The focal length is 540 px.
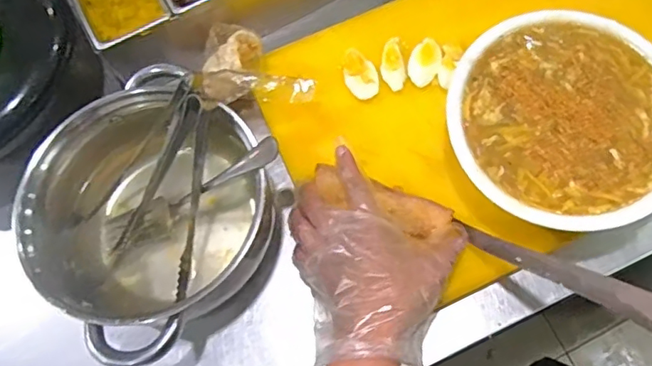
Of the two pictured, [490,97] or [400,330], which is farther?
[490,97]

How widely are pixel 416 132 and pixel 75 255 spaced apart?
33.1 centimetres

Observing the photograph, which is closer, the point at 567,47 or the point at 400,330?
the point at 400,330

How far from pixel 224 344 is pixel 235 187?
14.3 cm

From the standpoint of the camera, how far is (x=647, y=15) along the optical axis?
540 mm

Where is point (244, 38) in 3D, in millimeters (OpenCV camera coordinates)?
(-77, -138, 519)

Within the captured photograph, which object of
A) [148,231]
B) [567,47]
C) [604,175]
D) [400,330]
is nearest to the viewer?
[400,330]

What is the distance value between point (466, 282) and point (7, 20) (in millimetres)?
493

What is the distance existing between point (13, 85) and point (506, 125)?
1.484ft

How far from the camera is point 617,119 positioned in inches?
17.23

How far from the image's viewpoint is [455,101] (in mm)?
459

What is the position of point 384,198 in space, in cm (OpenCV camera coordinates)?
(5.2, 1.4, 48.1)

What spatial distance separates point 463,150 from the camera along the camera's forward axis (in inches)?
17.37

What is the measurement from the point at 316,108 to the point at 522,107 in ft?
0.65

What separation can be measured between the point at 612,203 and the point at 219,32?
1.262 ft

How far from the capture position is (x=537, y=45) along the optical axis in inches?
18.45

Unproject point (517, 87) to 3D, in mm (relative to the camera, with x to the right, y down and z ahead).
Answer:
(166, -83, 455)

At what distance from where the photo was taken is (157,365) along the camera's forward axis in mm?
495

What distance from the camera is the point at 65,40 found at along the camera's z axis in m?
0.56

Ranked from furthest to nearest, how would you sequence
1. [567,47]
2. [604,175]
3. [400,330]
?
1. [567,47]
2. [604,175]
3. [400,330]

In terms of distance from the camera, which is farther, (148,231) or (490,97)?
(148,231)

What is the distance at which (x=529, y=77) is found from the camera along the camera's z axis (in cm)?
45.7

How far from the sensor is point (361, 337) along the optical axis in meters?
0.37
